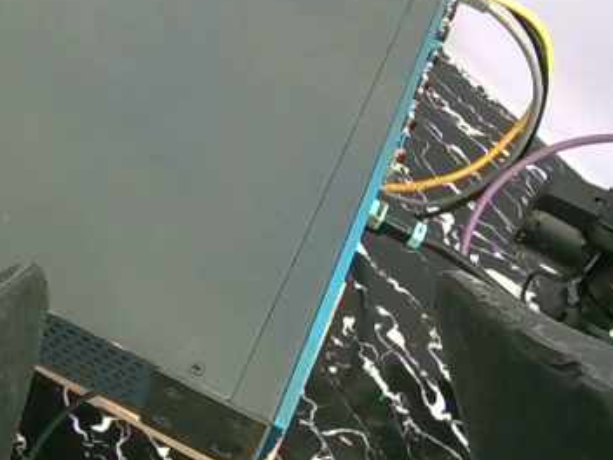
Could you estimate how far the point at (469, 143) is from the camera in inches? Digits only.
=> 35.5
Estimate the distance between the camera and the point at (74, 403). [inches] Digits only.
=> 20.1
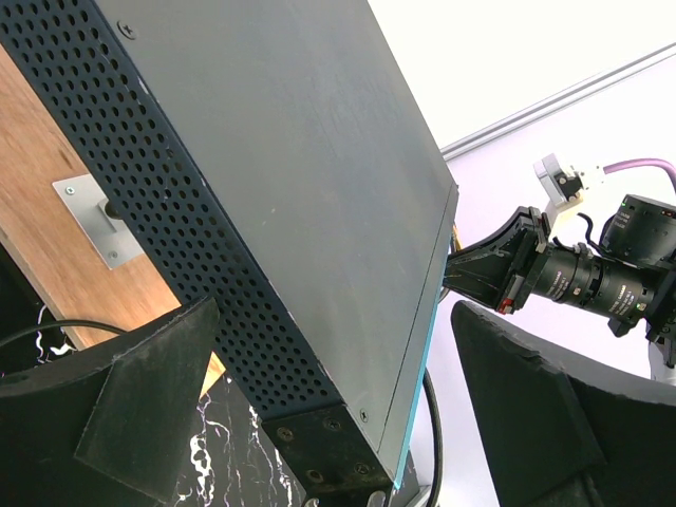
Could you estimate how far the point at (419, 144) is from the camera in inches? Digits only.
=> 17.2
Estimate the distance between the camera and the point at (96, 488). [inches] Digits only.
=> 3.1
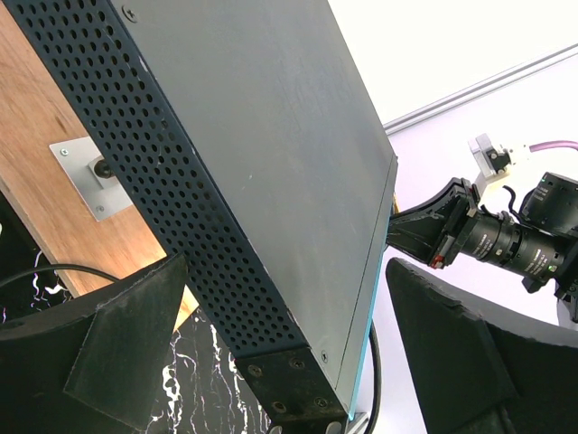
Could you estimate how far the point at (279, 368) is from the camera in inches? Digits only.
=> 6.3
Estimate the distance between the camera and the point at (235, 334). [inches] Digits only.
=> 6.3
